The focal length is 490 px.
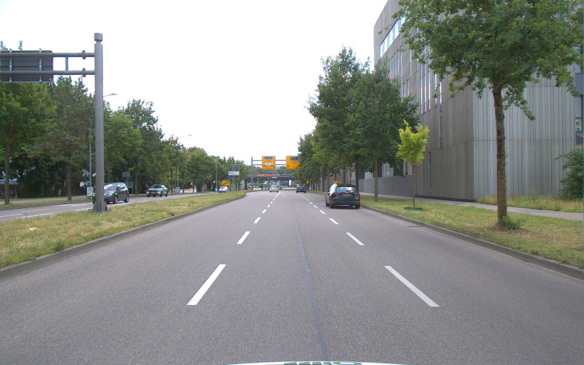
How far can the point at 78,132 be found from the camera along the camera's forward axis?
43.5m

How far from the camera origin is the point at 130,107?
209 ft

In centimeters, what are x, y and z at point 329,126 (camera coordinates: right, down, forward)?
(274, -428, 4133)

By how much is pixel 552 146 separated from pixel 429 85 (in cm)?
1340

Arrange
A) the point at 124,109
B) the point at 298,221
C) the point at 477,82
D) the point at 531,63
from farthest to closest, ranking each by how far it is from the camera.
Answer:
1. the point at 124,109
2. the point at 298,221
3. the point at 477,82
4. the point at 531,63

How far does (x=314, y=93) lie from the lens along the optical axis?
42165mm

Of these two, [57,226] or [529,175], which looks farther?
[529,175]

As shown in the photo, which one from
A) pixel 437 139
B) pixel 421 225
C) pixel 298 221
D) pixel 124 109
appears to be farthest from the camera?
pixel 124 109

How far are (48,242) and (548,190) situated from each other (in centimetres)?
3326

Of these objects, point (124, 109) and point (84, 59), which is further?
point (124, 109)

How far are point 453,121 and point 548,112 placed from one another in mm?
6819

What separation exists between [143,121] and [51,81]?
4283 centimetres

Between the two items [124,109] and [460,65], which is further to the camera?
[124,109]

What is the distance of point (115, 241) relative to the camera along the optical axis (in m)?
11.9

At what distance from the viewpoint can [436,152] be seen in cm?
4291

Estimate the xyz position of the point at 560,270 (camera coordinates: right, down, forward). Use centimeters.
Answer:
(459, 151, 854)

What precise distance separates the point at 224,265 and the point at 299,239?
437cm

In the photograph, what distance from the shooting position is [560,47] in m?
11.6

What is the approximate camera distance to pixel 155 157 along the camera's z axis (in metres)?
72.5

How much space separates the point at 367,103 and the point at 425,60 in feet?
64.0

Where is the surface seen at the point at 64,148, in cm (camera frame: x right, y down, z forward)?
(-2168, -279, 4580)

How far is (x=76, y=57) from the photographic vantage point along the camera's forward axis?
66.3 ft

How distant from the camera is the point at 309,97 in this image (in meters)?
43.9
